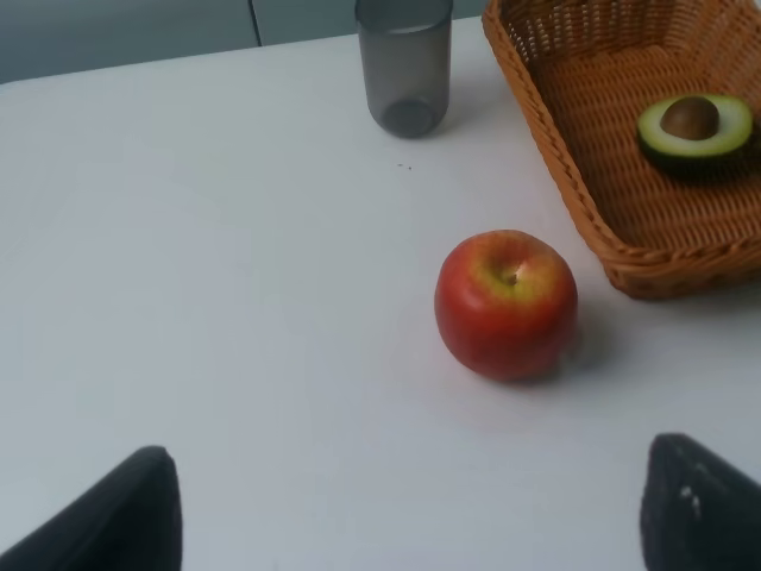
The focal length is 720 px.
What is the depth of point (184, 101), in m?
0.622
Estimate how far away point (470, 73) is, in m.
0.631
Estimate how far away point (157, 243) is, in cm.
52.0
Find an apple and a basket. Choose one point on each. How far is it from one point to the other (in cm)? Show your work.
Apple: at (505, 305), depth ≈ 39.0 cm
Basket: at (678, 280), depth ≈ 42.1 cm
Offset in the image plane ≈ 10.5 cm
Depth offset = 42.1 − 39.0 = 3.1 cm
Total distance = √(offset in the image plane² + depth offset²) = √(10.5² + 3.1²) = 10.9 cm
